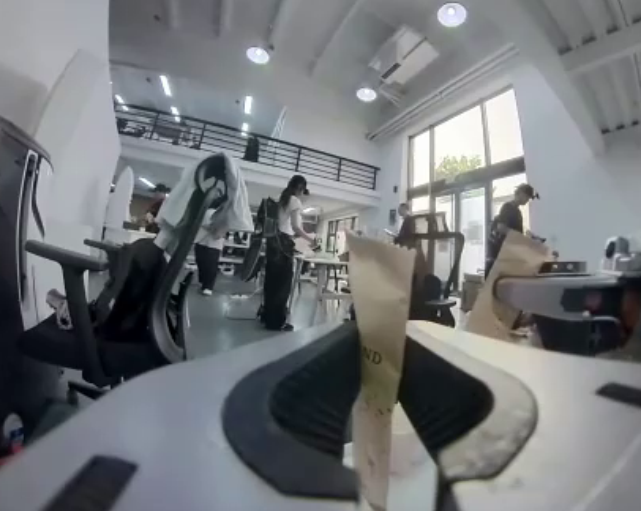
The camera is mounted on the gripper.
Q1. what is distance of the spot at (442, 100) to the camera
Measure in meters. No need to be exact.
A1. The spot at (442, 100) sits about 3.91 m away.

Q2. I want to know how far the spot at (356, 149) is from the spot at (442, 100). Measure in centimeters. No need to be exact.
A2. Roughly 271 cm in a straight line.

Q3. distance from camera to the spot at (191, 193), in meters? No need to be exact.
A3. Maybe 0.78 m.

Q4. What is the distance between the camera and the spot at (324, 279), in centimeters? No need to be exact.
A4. 210 cm or so.

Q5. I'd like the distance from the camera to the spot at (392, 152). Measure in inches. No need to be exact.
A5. I'd estimate 220 in.

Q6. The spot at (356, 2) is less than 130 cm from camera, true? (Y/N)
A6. N

